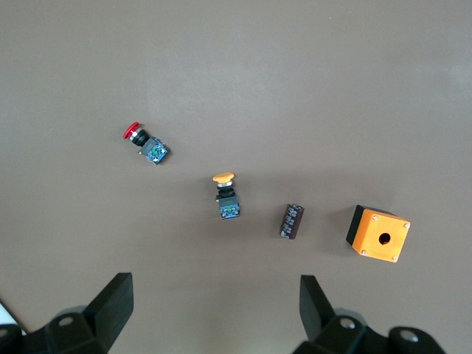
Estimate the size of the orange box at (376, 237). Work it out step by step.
Physical span ≈ 8.5 cm
Edge pixels: (370, 258), (384, 212)
Span in pixels = √((384 − 370)² + (258 − 212)²) = 48 px
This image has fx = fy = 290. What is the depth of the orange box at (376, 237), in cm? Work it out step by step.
Depth = focal length × physical span / span in pixels = 290 × 8.5 / 48 = 51.4 cm
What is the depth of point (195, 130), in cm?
52.0
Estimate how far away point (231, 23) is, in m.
0.489
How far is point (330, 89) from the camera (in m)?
0.512
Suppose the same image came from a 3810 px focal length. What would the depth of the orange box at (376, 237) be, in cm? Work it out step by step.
Depth = focal length × physical span / span in pixels = 3810 × 8.5 / 48 = 674.7 cm
